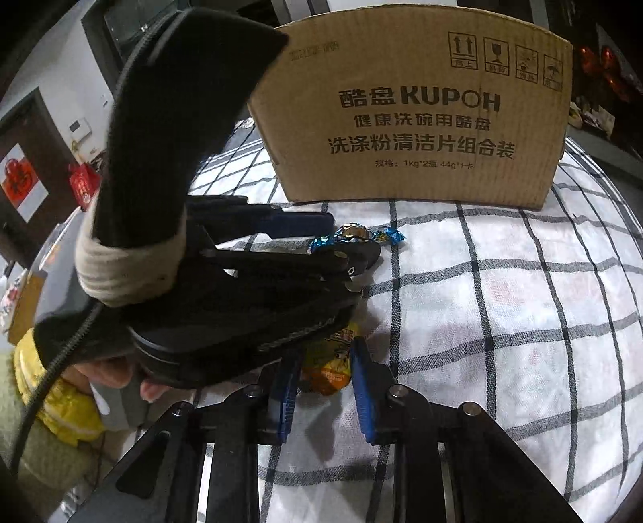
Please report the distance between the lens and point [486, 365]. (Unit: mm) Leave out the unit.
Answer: 106
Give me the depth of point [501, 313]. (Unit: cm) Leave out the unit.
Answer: 11.9
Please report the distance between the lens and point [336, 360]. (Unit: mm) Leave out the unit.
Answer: 118
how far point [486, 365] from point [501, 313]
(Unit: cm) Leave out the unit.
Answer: 3.4
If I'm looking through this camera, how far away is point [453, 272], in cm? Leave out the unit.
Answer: 14.3
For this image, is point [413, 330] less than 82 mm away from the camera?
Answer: no
